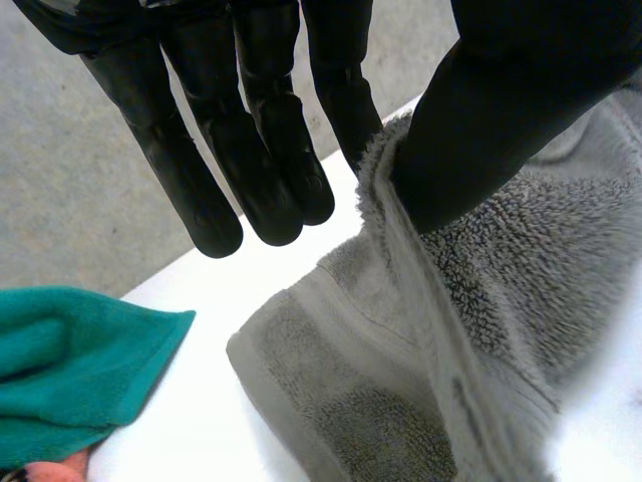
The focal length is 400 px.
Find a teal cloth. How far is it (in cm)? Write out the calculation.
Pixel: (85, 355)
Edge pixels: (97, 294), (97, 441)
Size in the image = 441 - 294 = 147 px
True size ≈ 14.0 cm
Depth = focal length * true size / size in the image = 400 * 14.0 / 147 = 38.1 cm
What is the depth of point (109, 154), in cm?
63.6
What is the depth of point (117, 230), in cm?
66.1
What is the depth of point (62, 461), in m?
0.30
